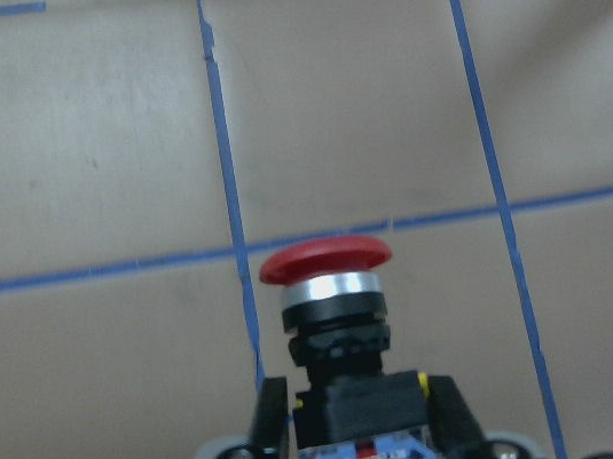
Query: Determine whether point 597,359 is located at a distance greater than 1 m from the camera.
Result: no
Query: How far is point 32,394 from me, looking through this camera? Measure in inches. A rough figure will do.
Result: approximately 17 in
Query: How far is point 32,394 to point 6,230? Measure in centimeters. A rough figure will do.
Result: approximately 13 cm
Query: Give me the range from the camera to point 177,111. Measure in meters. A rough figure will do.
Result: approximately 0.46 m
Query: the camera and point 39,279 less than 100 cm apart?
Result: yes
